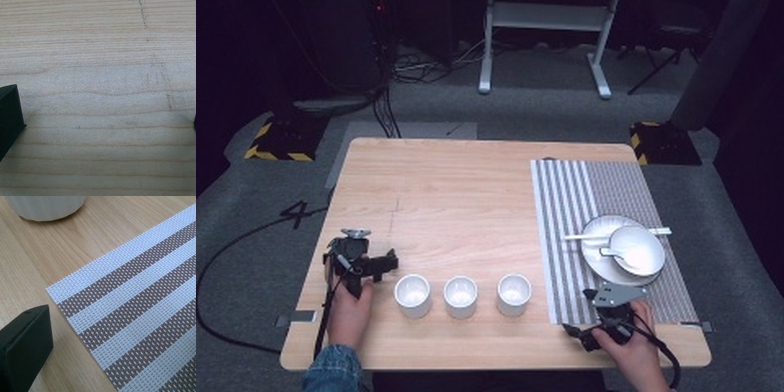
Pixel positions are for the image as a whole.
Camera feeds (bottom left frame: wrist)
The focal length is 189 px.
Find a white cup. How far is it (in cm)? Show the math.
Position in the image: (46, 206)
Edge pixels: (11, 209), (78, 209)
Size in the image = 78 - 11 = 67 px
Physical size ~ 4.7 cm
Distance from the camera = focal length * physical size / size in the image = 189 * 4.7 / 67 = 13.3 cm
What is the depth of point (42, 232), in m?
0.14
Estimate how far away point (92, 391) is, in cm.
8.8
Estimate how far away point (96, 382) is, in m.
0.09
